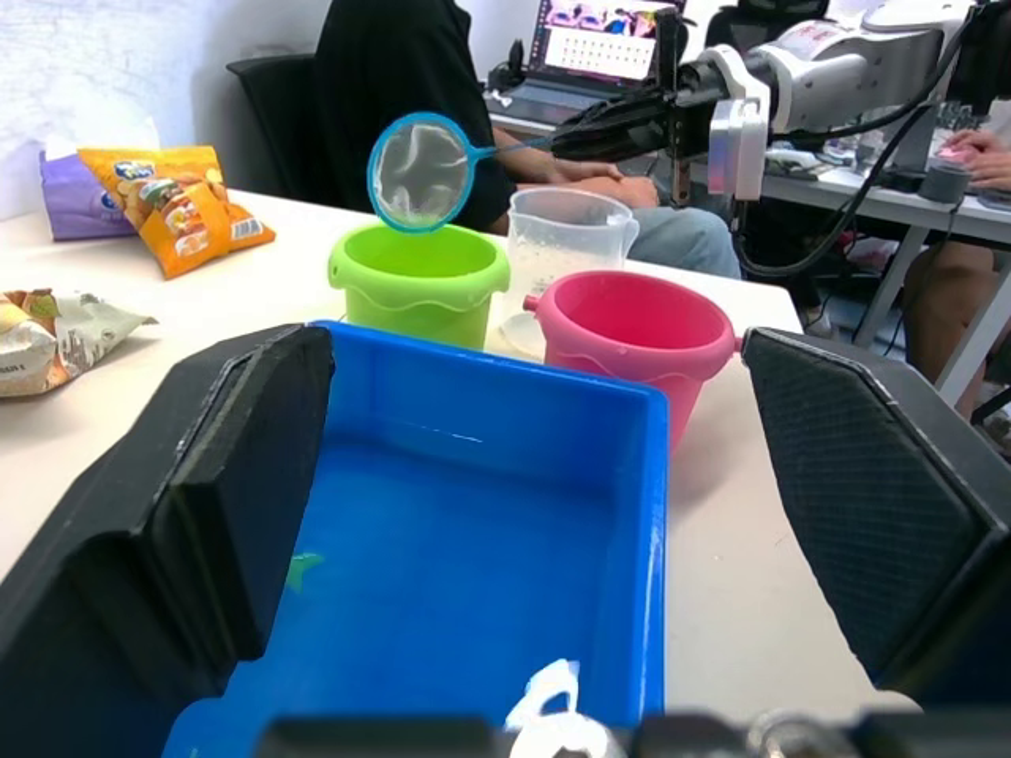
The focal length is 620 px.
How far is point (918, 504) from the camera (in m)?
0.060
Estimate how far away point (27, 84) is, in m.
0.623
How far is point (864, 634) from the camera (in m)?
0.069
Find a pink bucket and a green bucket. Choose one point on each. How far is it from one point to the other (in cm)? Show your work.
Pink bucket: at (623, 324), depth ≈ 41.2 cm
Green bucket: at (416, 285), depth ≈ 35.4 cm
Offset across the image ≈ 13.1 cm
Depth offset = 41.2 − 35.4 = 5.8 cm
Total distance = √(offset across the image² + depth offset²) = √(13.1² + 5.8²) = 14.3 cm
